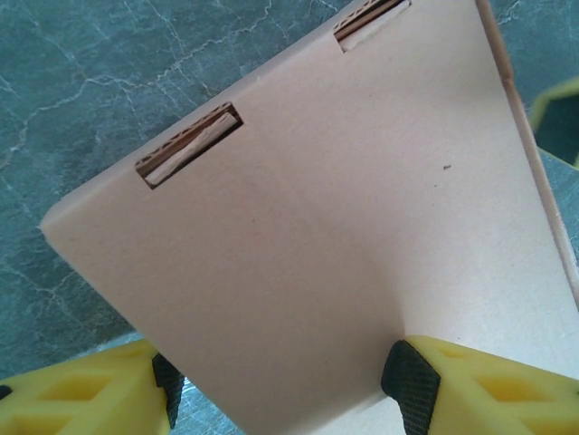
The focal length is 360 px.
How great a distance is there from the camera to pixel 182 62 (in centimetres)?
9.6

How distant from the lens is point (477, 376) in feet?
0.225

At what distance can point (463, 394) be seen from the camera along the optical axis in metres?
0.061

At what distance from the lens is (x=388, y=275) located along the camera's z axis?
0.086 m

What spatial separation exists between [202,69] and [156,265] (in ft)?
0.192

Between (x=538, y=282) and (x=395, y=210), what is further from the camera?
(x=538, y=282)

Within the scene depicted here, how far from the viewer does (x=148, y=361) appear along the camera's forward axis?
73 mm

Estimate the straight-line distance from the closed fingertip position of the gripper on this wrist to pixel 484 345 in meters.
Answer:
0.058

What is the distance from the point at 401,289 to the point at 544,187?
0.051 metres

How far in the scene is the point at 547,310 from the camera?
0.109 m

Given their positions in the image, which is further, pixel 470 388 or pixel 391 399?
pixel 391 399

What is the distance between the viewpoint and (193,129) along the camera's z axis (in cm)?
6.6

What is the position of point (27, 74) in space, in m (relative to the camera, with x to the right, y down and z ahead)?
(-0.061, -0.034, 0.083)

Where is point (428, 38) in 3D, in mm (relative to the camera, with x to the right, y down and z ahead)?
(31, -38, 75)

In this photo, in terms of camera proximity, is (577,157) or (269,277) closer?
(269,277)

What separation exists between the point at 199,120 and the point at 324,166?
0.027 m

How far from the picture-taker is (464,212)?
0.090m

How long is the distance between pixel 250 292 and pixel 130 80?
63mm

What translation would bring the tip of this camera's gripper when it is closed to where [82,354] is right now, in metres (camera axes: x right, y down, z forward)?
(-0.058, 0.003, 0.005)

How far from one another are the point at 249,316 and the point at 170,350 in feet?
0.058

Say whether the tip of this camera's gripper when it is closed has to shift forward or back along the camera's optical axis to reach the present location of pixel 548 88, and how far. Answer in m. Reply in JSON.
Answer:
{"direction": "forward", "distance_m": 0.063}

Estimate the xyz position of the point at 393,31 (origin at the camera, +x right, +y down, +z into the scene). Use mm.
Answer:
(22, -38, 72)

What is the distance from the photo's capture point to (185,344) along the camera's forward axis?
2.93 inches

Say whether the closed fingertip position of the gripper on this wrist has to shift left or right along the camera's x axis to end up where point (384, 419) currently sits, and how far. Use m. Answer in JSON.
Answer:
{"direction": "right", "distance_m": 0.026}

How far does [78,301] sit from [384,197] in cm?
8.5
